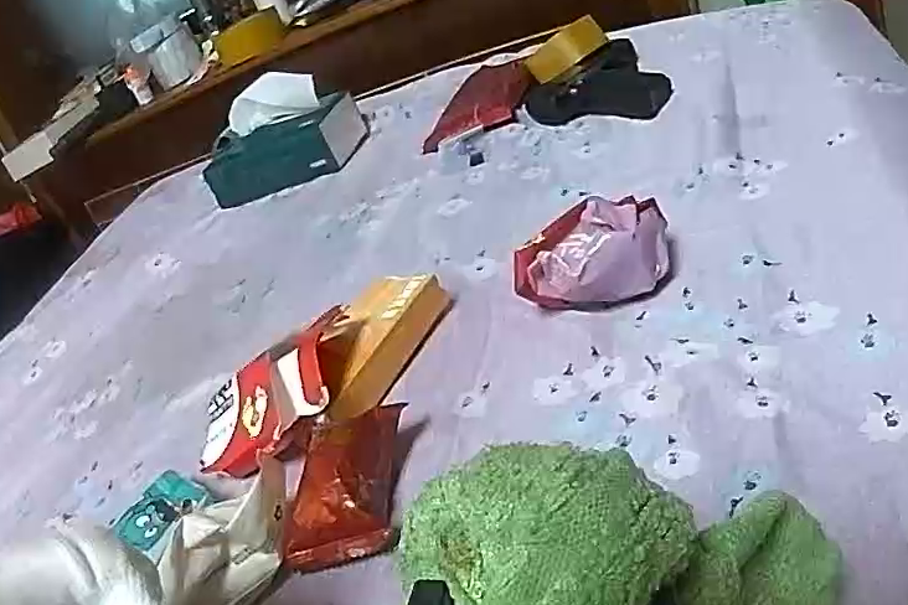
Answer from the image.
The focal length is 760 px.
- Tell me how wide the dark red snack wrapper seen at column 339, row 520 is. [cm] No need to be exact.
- 4 cm
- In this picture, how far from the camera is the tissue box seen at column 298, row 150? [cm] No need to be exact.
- 65 cm
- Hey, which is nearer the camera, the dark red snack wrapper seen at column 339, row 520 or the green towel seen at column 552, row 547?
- the green towel
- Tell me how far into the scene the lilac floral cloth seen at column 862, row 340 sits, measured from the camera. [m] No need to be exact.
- 0.29 m
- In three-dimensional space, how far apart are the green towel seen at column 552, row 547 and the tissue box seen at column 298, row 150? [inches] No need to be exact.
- 25 in
